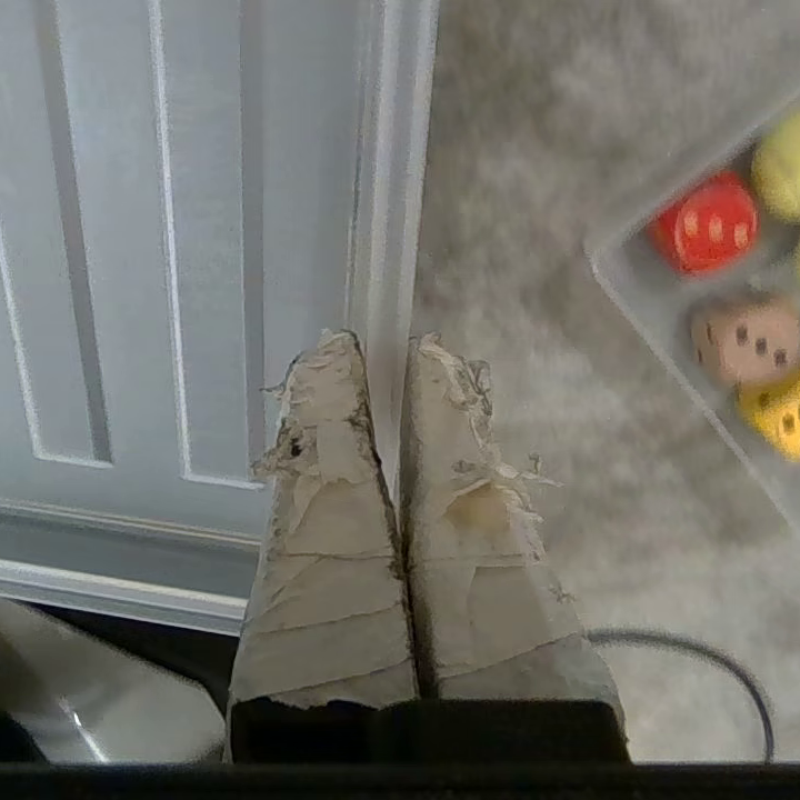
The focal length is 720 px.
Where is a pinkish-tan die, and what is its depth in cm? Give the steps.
Location: (743, 329)
Edges: (745, 298), (748, 385)
Size in the image = √((748 − 745)² + (385 − 298)²) = 87 px
Physical size ≈ 5.4 cm
Distance from the camera = focal length × physical size / size in the image = 720 × 5.4 / 87 = 44.7 cm
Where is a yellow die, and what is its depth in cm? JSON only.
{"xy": [798, 412], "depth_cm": 44.8}
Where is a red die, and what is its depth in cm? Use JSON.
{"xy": [703, 229], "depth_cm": 41.2}
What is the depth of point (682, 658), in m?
0.579
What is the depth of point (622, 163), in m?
0.454
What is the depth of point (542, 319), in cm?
49.8
